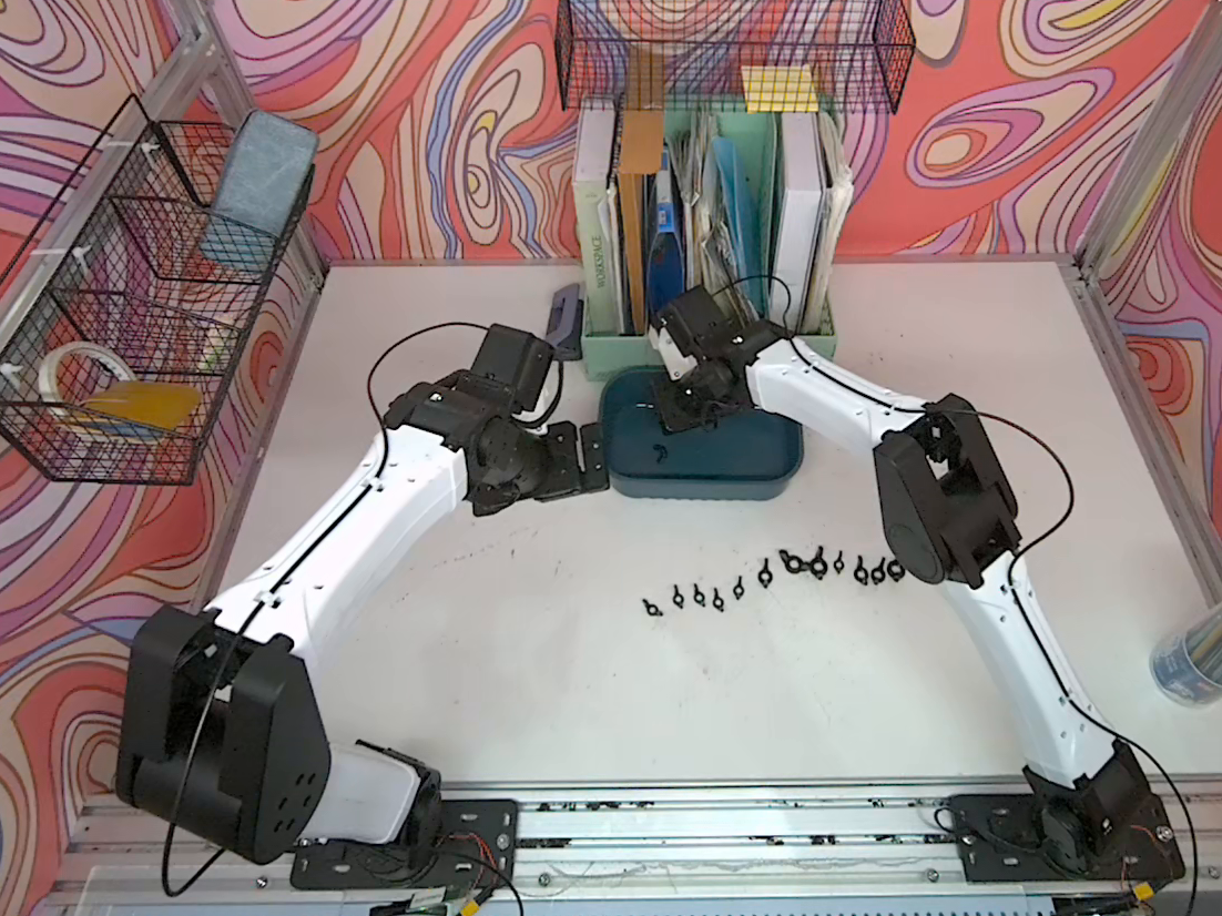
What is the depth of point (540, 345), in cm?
69.0
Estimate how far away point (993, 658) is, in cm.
66.0
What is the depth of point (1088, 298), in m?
1.233
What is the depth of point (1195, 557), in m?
0.957
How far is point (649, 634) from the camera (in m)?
0.885
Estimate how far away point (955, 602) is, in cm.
65.4
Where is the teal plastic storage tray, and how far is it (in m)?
(735, 451), 1.013 m
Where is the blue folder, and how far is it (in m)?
(666, 262), 0.978 m
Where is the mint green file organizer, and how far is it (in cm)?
(670, 202), 98.2 cm
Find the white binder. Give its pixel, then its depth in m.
(796, 226), 0.971 m
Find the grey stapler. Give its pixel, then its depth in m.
(566, 335), 1.078 m
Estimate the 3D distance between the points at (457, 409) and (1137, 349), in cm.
100.7
